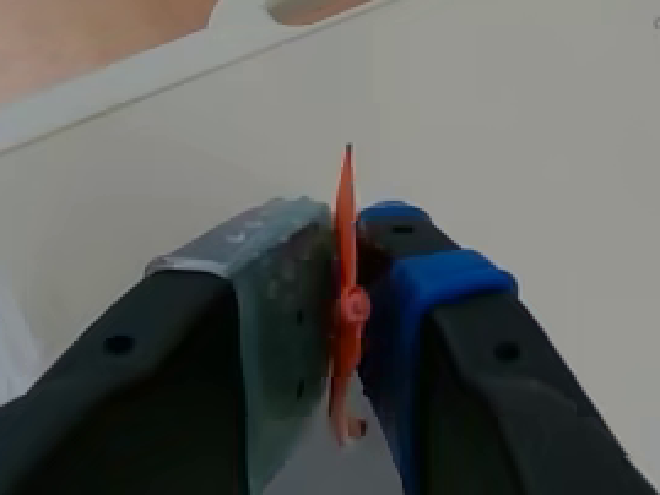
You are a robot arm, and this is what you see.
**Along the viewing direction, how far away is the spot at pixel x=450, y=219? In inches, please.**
11 inches

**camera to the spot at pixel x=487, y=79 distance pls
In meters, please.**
0.32 meters

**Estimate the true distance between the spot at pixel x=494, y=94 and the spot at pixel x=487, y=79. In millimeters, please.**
6 millimeters

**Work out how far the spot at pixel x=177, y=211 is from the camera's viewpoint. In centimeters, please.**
30 centimeters

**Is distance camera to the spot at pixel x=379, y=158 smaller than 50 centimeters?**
Yes

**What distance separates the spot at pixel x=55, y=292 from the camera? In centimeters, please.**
29 centimeters

